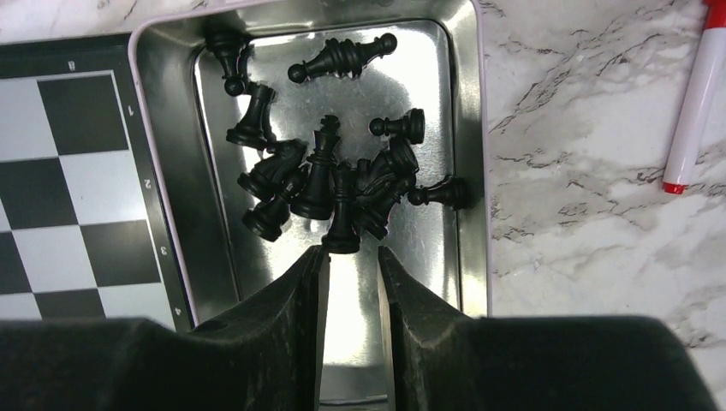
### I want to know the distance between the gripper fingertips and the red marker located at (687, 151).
Roughly 159 millimeters

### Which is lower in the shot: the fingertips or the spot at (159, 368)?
The spot at (159, 368)

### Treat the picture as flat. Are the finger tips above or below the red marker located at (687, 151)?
Below

